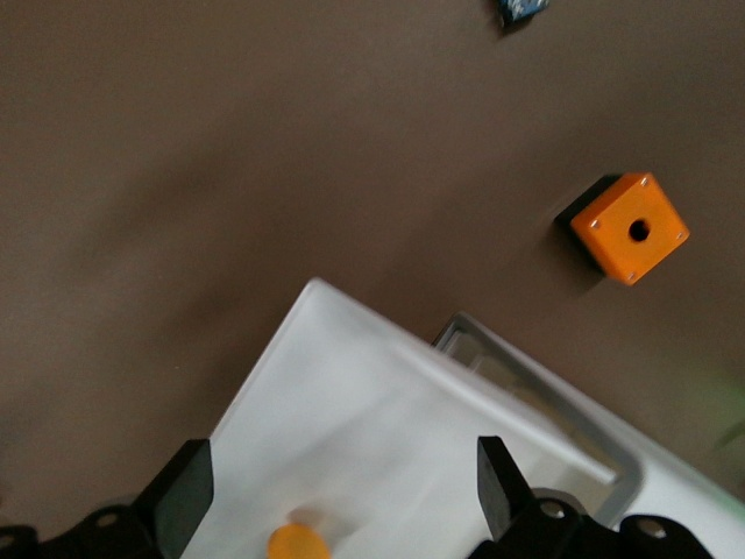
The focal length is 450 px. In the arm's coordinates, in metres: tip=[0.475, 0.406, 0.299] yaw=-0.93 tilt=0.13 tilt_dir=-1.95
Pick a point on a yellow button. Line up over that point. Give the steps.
Yellow button: at (291, 542)
Spot straight below the gripper: (343, 361)
Offset right in the image ≈ -0.033 m
Offset up in the image ≈ -0.105 m
Image right, in the arm's axes = (cos(yaw), sin(yaw)) = (cos(-0.93), sin(-0.93)) = (0.598, -0.802)
Image up, in the arm's axes = (-sin(yaw), cos(yaw)) = (0.802, 0.598)
Move = offset right * image right + offset up * image up = -0.033 * (0.598, -0.802) + (-0.105) * (0.802, 0.598) = (-0.104, -0.036) m
Goal = tip + move = (0.475, 0.406) + (-0.104, -0.036) = (0.371, 0.370) m
Distance to move = sqrt((-0.104)^2 + (-0.036)^2) = 0.110 m
Lined up to begin with (within 0.02 m)? 0.110 >= 0.02, so no
